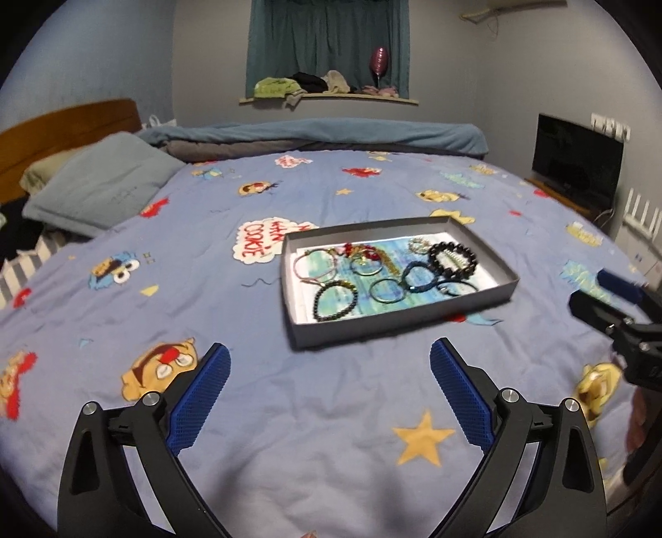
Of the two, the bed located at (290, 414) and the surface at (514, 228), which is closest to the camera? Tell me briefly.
Looks like the bed located at (290, 414).
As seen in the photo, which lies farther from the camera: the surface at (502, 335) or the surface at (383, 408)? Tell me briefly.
the surface at (502, 335)
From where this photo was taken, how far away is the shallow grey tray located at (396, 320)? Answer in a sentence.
Its depth is about 0.255 m.
